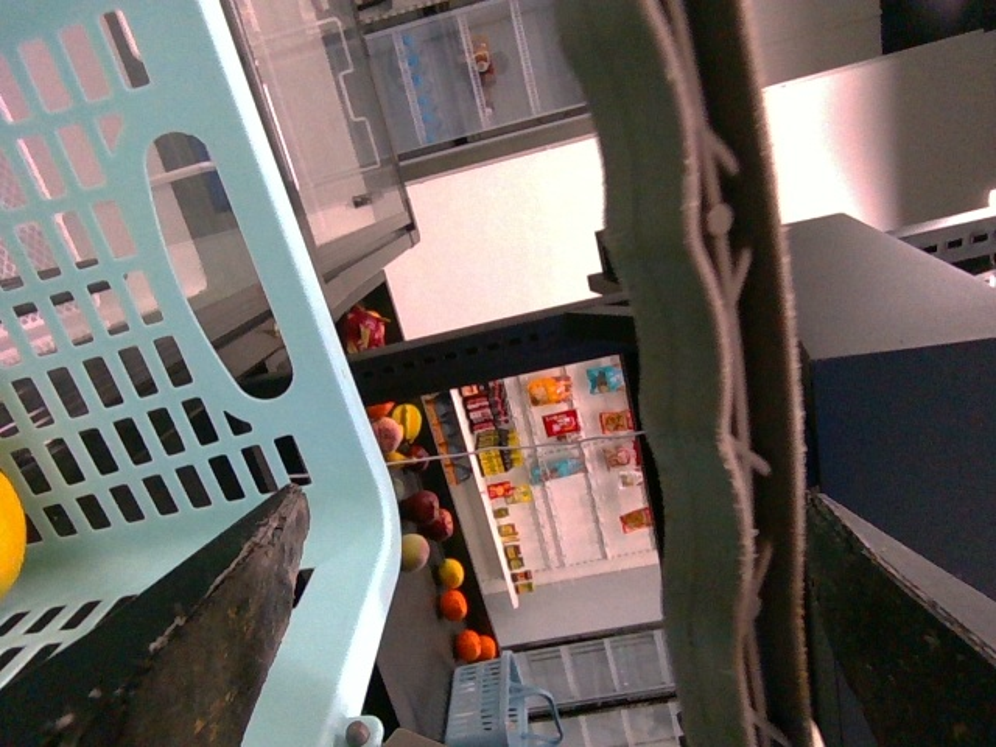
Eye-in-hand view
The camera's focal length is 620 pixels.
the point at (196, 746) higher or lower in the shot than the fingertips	lower
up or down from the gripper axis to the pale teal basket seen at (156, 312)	down
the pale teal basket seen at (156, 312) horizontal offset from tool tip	16.1 cm left
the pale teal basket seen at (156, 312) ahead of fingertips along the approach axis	17.6 cm
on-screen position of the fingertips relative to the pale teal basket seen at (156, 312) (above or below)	below
